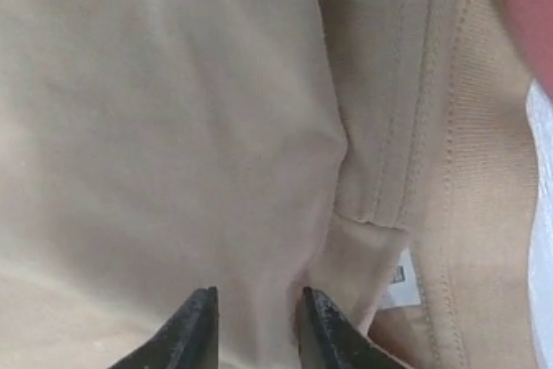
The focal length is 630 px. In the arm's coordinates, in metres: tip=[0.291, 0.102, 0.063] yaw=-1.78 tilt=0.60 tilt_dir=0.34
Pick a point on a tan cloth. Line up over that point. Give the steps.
Tan cloth: at (71, 112)
Going straight down, the gripper lands at: (302, 229)
Offset right in the picture ~ -0.077 m
Offset up in the picture ~ 0.029 m
Picture right, in the arm's axes = (cos(yaw), sin(yaw)) = (cos(-1.78), sin(-1.78)) = (-0.208, -0.978)
Picture up, in the arm's axes = (-sin(yaw), cos(yaw)) = (0.978, -0.208)
Move = offset right * picture right + offset up * picture up = -0.077 * (-0.208, -0.978) + 0.029 * (0.978, -0.208) = (0.044, 0.069) m
Target = tip + move = (0.291, 0.102) + (0.044, 0.069) = (0.335, 0.171) m
Length of the move = sqrt(0.044**2 + 0.069**2) = 0.082 m
Lined up already (within 0.02 m)? 0.082 >= 0.02, so no
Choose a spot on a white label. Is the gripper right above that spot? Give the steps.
White label: at (404, 292)
Going straight down, the gripper lands at: (302, 229)
Offset right in the picture ~ 0.030 m
Offset up in the picture ~ -0.019 m
Picture right, in the arm's axes = (cos(yaw), sin(yaw)) = (cos(-1.78), sin(-1.78)) = (-0.208, -0.978)
Picture up, in the arm's axes = (-sin(yaw), cos(yaw)) = (0.978, -0.208)
Move = offset right * picture right + offset up * picture up = 0.030 * (-0.208, -0.978) + (-0.019) * (0.978, -0.208) = (-0.025, -0.025) m
Target = tip + move = (0.291, 0.102) + (-0.025, -0.025) = (0.266, 0.077) m
Length of the move = sqrt((-0.025)**2 + (-0.025)**2) = 0.035 m
Lined up (within 0.02 m)? 0.035 >= 0.02, so no
